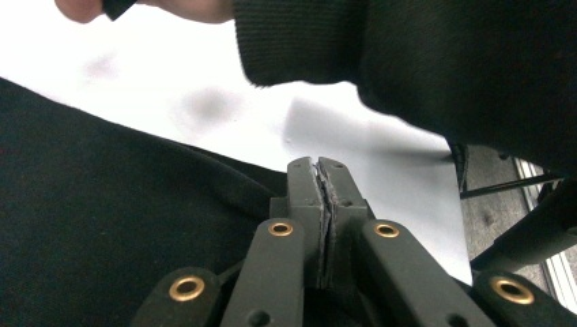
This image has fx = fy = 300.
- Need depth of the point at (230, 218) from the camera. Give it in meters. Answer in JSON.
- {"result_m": 0.154}
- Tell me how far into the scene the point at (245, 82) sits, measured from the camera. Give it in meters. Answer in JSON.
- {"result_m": 0.219}
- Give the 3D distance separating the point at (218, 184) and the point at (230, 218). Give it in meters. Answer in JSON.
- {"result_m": 0.021}
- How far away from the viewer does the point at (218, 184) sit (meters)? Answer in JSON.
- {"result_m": 0.164}
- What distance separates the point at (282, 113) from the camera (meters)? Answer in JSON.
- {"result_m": 0.209}
